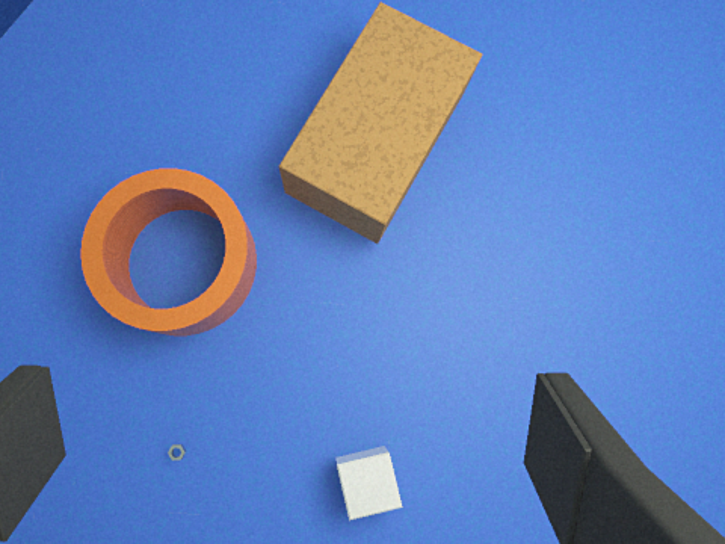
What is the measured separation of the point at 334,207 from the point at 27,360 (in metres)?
0.231

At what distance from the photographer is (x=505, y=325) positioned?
1.303ft

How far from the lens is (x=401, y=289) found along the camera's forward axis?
397mm

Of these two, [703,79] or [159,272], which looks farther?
[703,79]

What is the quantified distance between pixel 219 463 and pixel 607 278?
0.957 ft

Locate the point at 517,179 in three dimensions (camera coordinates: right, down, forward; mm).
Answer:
(110, -66, 416)

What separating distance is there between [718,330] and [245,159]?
348 millimetres

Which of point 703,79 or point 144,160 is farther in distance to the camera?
point 703,79

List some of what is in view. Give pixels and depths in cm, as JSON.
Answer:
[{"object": "nut", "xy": [172, 455], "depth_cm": 36.5}, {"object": "box", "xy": [378, 121], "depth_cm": 35.9}, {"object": "block", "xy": [369, 482], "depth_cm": 34.2}]

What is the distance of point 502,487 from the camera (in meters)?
0.378

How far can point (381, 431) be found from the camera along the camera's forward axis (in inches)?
14.95

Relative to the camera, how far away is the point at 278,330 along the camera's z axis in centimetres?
38.7

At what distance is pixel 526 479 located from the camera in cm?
38.0

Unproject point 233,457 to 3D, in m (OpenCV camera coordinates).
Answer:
(-0.085, 0.121, 0.371)

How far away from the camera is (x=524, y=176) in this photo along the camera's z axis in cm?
41.7

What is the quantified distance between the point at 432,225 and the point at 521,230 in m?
0.063

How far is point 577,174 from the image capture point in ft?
1.376
